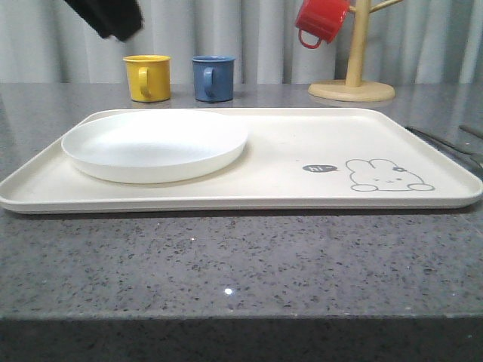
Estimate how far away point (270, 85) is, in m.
0.773
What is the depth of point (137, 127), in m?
0.450
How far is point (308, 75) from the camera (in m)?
0.774
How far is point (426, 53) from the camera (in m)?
0.752
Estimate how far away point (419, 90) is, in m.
0.778
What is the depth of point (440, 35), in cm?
74.3
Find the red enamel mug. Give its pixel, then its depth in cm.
(322, 19), 61.0 cm
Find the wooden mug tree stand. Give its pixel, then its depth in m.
(354, 88), 0.667 m
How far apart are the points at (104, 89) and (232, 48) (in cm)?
28.2
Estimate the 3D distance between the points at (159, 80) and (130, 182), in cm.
34.1
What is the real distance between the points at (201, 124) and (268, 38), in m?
0.368
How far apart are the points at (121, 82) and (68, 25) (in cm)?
18.1
